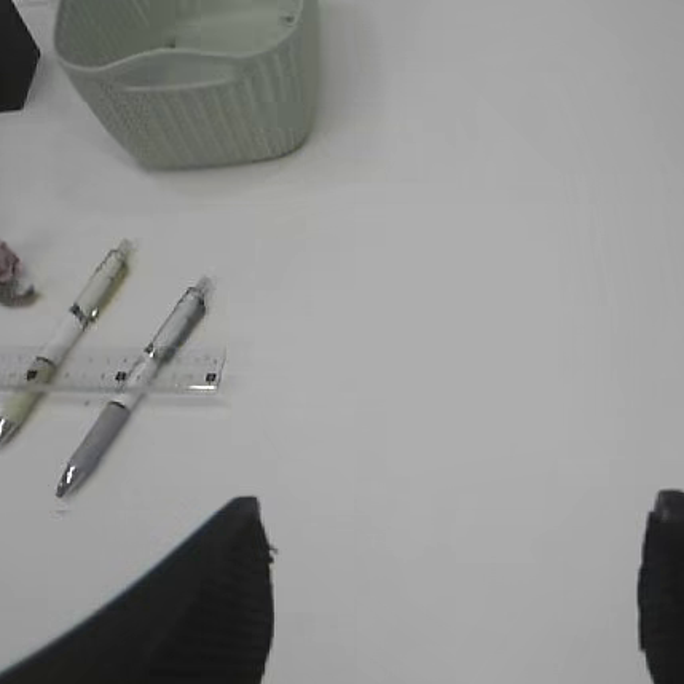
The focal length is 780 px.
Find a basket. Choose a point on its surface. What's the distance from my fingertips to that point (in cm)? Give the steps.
Where the fingertips would meet: at (451, 516), depth ≈ 12.1 cm
Basket: at (193, 72), depth ≈ 46.8 cm
Ahead = object depth - fingertip depth = 46.8 - 12.1 = 34.7 cm
Right of the fingertips ≈ -15.6 cm
Down from the fingertips ≈ -19.2 cm
Straight-line distance = √(ahead² + right² + down²) = √(34.7² + (-15.6)² + (-19.2)²) = 42.6 cm
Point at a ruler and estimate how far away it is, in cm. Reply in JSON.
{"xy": [91, 375], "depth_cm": 43.3}
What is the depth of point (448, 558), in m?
0.379
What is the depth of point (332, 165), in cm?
53.3
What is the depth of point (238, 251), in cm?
49.4
